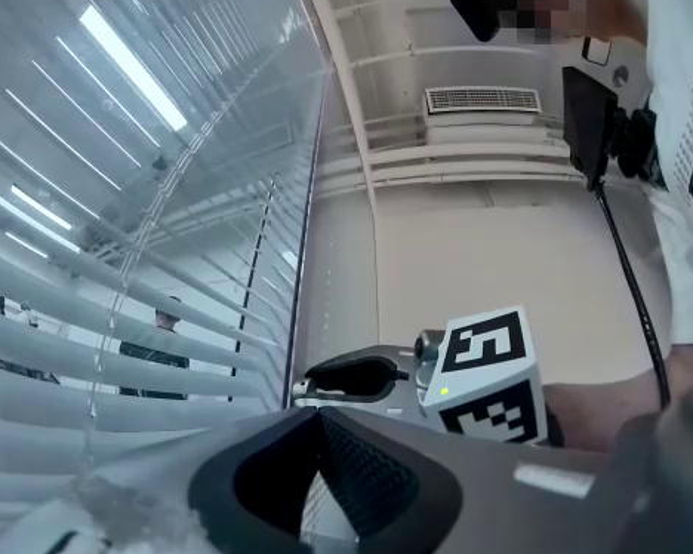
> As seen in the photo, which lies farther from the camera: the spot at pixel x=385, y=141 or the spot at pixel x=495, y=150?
the spot at pixel x=385, y=141
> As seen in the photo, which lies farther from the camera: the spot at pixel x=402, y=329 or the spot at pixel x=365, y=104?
the spot at pixel x=365, y=104
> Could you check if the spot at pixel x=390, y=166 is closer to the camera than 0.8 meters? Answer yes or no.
no
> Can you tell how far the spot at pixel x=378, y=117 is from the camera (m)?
1.93 meters
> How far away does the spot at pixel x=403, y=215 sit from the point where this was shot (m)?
1.97 meters
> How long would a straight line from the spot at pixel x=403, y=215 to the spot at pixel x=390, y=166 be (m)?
0.44 meters
